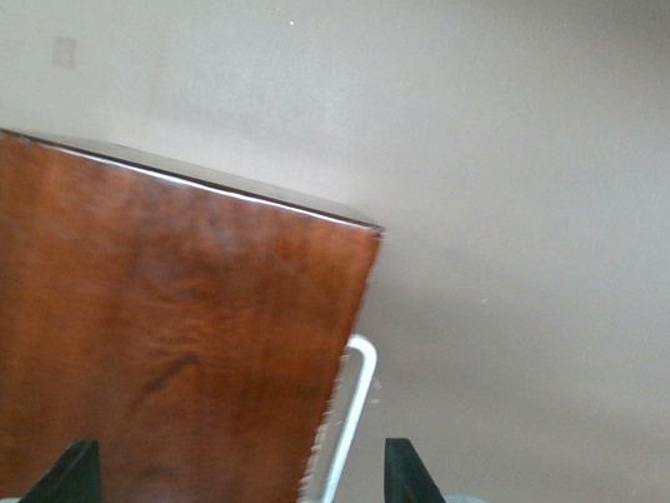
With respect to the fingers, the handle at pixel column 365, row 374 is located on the right.
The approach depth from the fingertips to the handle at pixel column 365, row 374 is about 15.0 in.
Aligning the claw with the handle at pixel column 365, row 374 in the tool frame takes 4.5 in right and 3.4 in down.
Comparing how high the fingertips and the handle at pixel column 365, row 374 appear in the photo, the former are lower.
